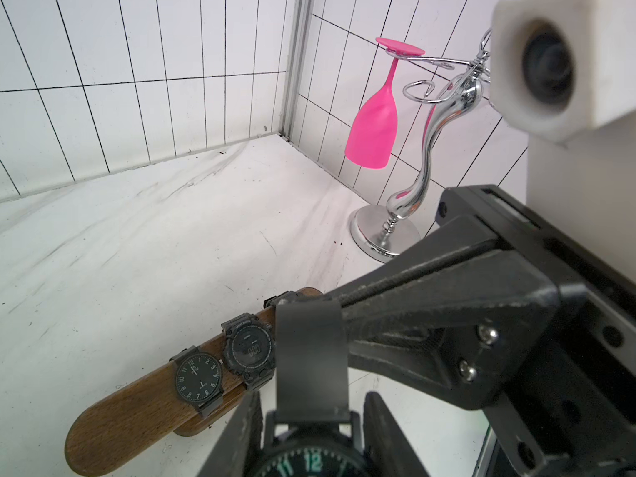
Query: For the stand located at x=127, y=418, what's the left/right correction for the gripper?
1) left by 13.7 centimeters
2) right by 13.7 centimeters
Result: 1)
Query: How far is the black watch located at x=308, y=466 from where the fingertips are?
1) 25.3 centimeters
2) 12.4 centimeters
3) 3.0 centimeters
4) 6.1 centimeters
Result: 3)
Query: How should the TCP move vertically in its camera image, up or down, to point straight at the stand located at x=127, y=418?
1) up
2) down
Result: 2)
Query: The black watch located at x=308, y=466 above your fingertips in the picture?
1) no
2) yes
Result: 1)
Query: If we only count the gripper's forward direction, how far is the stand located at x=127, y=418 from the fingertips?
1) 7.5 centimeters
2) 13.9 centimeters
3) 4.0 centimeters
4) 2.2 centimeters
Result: 1)
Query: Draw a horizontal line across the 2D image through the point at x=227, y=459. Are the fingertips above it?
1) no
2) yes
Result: 2)
